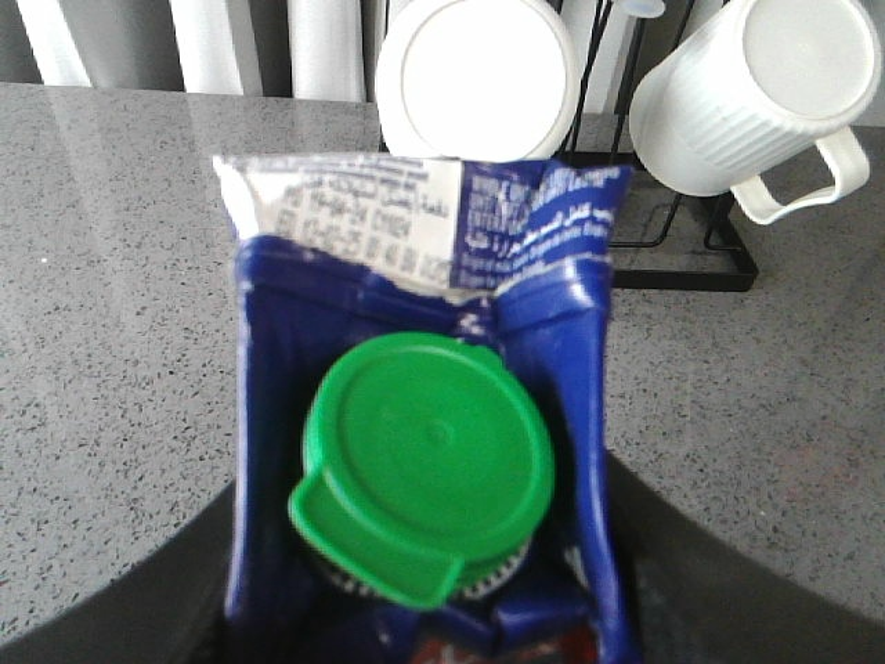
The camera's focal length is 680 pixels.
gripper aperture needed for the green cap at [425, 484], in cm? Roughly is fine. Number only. 3
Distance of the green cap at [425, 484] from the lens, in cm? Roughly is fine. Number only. 8
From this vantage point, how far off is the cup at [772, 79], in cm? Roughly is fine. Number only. 30
